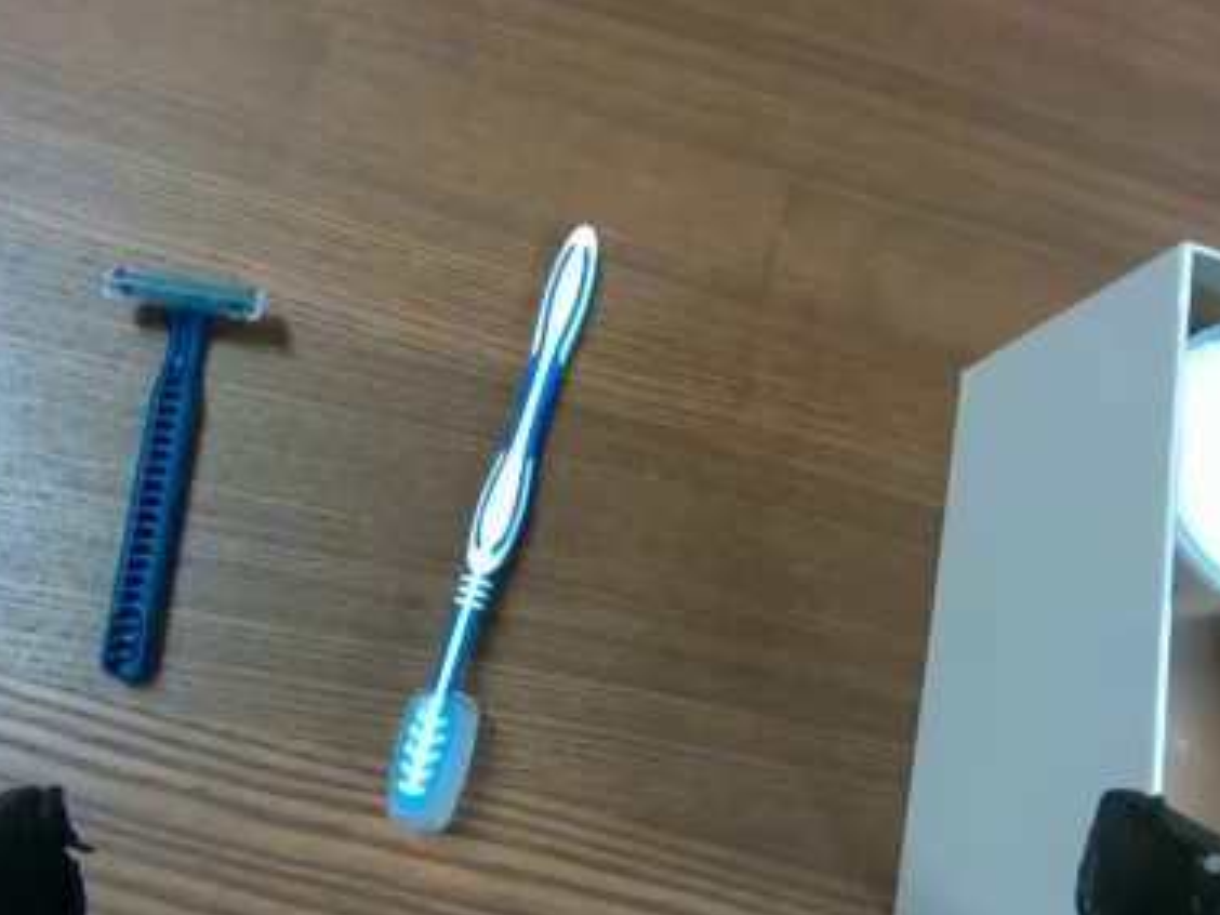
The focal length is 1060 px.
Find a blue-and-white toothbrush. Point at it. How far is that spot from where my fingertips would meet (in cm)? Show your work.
Where the fingertips would meet: at (571, 843), depth ≈ 9.5 cm
Blue-and-white toothbrush: at (433, 754), depth ≈ 27.4 cm
Ahead = object depth - fingertip depth = 27.4 - 9.5 = 17.9 cm
Right of the fingertips ≈ -3.8 cm
Down from the fingertips ≈ 4.0 cm
Distance = sqrt(ahead^2 + right^2 + down^2) = sqrt(17.9^2 + (-3.8)^2 + 4.0^2) = 18.7 cm
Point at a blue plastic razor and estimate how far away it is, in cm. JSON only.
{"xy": [196, 303], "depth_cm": 29.6}
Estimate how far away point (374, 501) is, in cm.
30.9
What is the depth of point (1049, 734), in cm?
26.3
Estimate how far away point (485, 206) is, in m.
0.340
